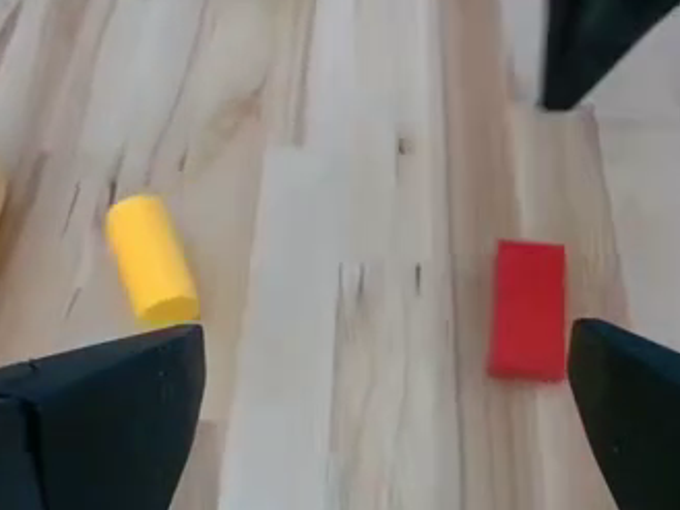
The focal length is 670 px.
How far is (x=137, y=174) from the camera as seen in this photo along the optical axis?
0.36 meters

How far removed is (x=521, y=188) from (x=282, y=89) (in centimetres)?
14.5

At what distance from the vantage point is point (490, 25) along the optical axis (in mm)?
391

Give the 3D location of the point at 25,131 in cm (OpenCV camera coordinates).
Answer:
(-18.2, -7.2, 37.9)

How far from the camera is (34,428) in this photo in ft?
0.21

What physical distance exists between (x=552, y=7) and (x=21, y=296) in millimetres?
276

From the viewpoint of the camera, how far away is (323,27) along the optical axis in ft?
1.31

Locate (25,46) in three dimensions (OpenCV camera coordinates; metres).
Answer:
(-0.199, -0.132, 0.413)

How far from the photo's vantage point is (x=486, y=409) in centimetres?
28.5

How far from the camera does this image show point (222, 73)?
389mm

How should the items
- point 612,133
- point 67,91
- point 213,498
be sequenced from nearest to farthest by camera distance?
1. point 213,498
2. point 612,133
3. point 67,91

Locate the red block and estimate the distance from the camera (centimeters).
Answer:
(528, 308), 29.0 centimeters

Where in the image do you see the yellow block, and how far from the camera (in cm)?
(151, 257), 30.8 cm

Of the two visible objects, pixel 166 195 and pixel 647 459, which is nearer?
pixel 647 459

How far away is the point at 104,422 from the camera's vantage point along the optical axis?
7.3cm

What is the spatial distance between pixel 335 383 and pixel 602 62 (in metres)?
0.17

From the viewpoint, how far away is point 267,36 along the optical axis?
402 mm

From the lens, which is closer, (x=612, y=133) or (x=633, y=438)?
(x=633, y=438)

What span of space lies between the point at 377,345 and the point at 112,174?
0.17 m
